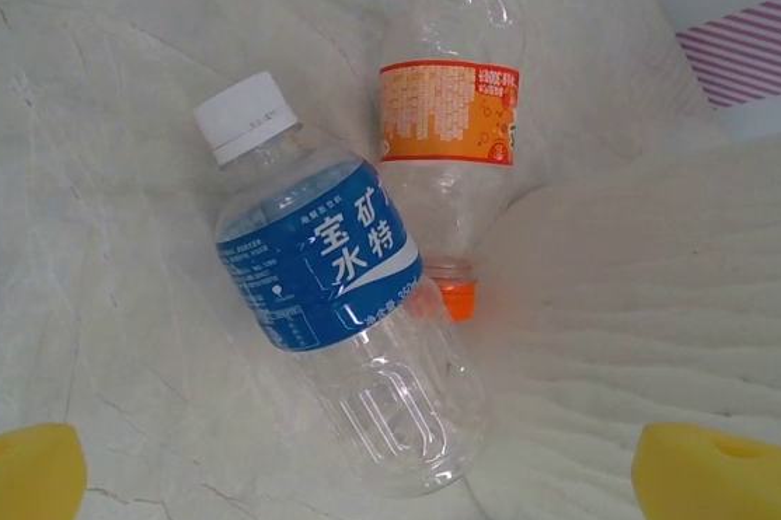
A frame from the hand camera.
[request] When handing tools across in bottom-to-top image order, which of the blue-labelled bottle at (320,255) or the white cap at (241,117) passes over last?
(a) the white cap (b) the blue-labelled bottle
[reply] (a)
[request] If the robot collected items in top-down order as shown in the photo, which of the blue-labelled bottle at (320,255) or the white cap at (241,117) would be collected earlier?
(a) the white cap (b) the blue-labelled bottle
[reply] (a)
